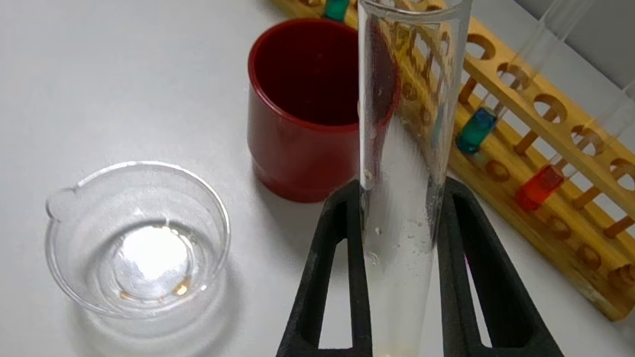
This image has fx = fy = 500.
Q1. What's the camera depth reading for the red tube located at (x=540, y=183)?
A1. That's 32.7 centimeters.

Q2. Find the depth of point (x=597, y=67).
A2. Its depth is about 47.0 centimeters.

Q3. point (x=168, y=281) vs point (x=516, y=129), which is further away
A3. I'd go with point (x=516, y=129).

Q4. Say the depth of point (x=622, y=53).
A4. Its depth is about 44.5 centimeters.

